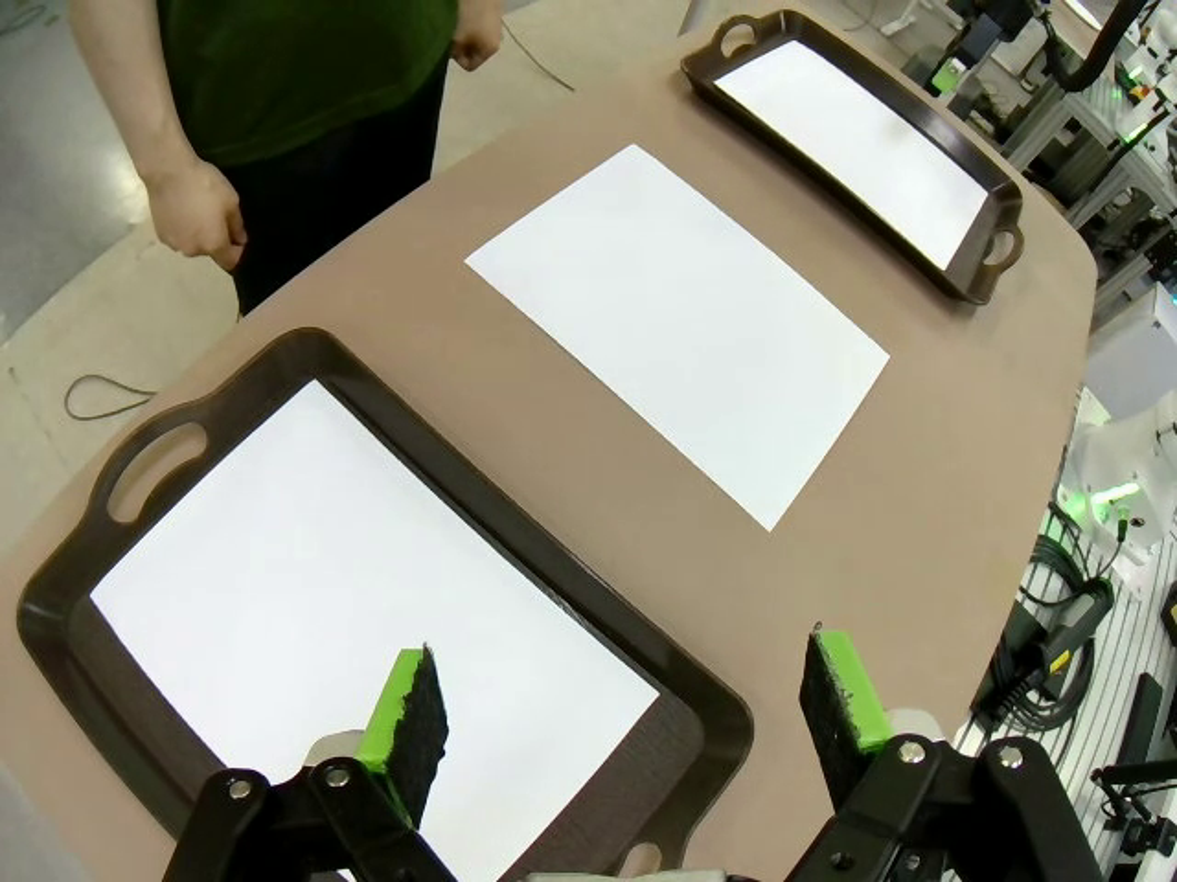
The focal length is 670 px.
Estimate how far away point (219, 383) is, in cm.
39.9
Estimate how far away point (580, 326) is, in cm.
47.6
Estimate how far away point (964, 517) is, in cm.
49.9
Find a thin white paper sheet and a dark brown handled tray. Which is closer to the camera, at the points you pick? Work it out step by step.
Thin white paper sheet: at (705, 331), depth ≈ 50.0 cm
Dark brown handled tray: at (990, 248), depth ≈ 63.3 cm
Compare the depths: 50.0 < 63.3
Answer: thin white paper sheet
